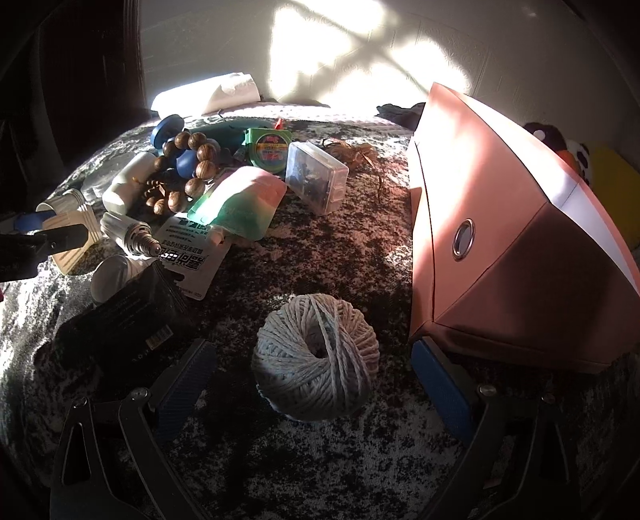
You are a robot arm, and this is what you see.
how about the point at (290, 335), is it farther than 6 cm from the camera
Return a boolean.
true
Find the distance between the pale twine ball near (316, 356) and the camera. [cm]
10.2 cm
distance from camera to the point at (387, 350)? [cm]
15.4 cm
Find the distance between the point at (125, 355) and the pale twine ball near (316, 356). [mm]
129 mm
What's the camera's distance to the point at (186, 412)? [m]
0.076 m
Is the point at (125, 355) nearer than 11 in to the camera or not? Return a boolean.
true
